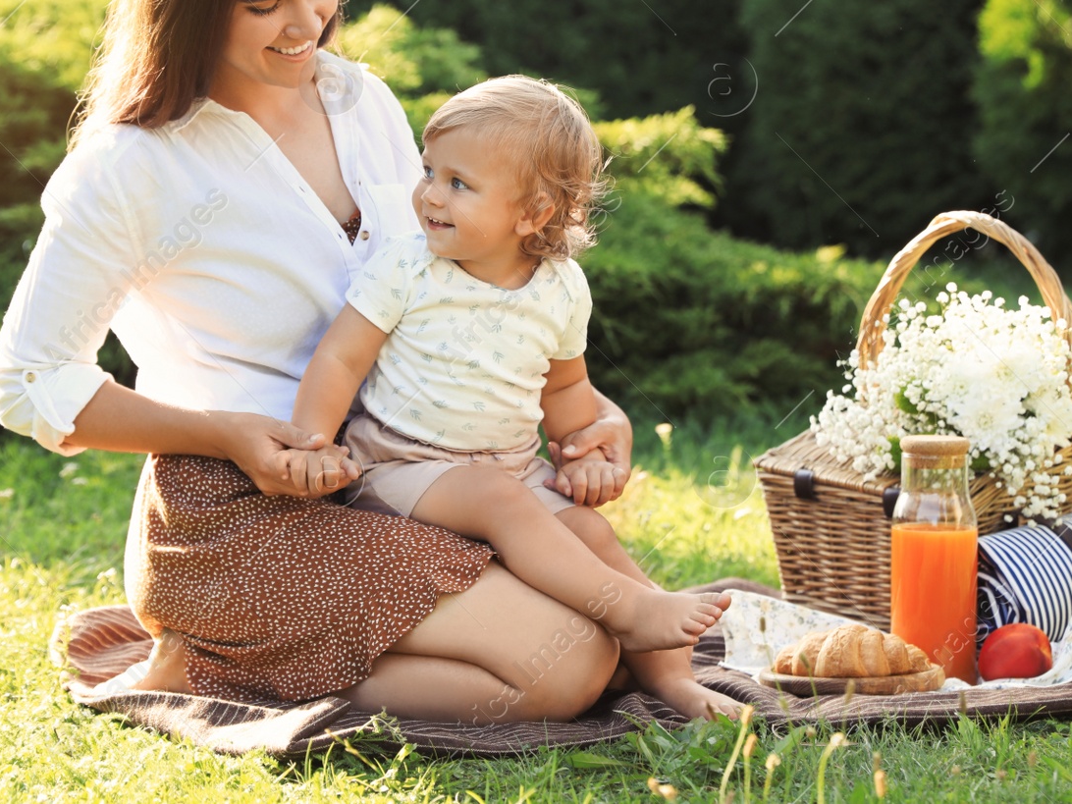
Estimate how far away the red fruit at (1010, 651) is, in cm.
265.0
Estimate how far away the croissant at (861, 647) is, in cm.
255.9
